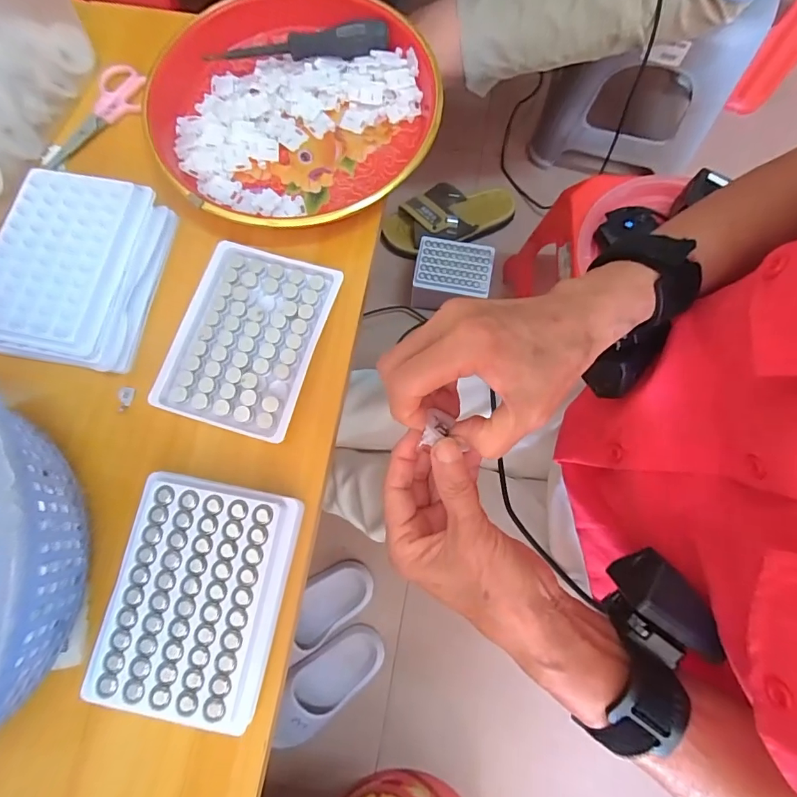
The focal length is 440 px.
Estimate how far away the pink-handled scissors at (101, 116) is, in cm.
35.6
